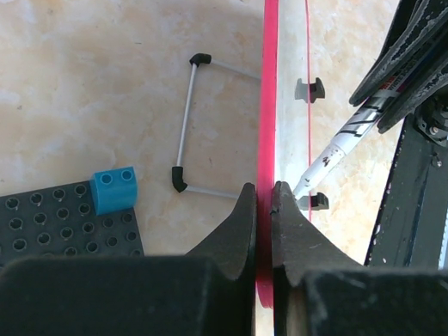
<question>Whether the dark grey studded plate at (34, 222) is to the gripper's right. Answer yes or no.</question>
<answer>No.</answer>
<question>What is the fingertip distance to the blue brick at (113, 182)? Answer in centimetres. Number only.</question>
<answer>19.3</answer>
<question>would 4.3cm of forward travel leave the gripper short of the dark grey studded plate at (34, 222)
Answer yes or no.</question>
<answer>Yes.</answer>
